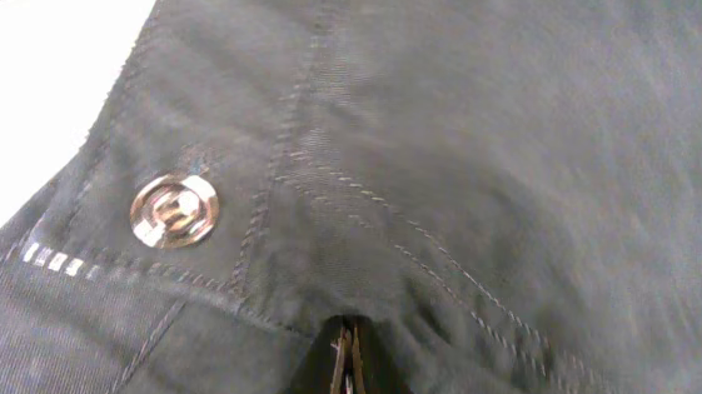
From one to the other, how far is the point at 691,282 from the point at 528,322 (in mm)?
76

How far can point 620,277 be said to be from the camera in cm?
14.3

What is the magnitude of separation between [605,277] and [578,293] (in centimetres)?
1.4

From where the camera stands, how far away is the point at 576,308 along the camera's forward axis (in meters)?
0.14

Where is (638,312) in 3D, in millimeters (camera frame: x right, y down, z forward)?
(102, 41, 142)

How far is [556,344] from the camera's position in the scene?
13.1 cm

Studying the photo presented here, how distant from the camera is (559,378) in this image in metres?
0.13

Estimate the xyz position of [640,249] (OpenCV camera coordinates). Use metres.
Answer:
(0.107, 0.019, 0.148)

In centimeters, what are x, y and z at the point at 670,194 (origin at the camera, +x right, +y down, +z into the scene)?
(12.5, -0.1, 15.7)

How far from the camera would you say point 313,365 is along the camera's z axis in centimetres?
7.0

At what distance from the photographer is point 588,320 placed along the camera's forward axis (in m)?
0.14

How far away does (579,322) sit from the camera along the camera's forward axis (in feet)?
0.44

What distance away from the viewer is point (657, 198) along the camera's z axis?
15.5 centimetres

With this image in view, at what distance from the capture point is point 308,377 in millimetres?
66
